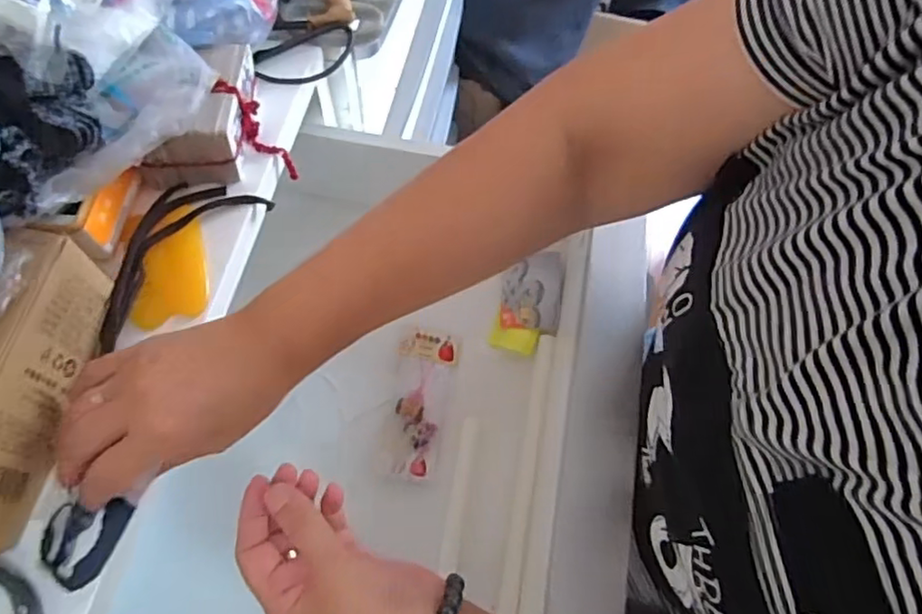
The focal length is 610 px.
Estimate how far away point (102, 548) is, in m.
0.34
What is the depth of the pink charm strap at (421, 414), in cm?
55.0
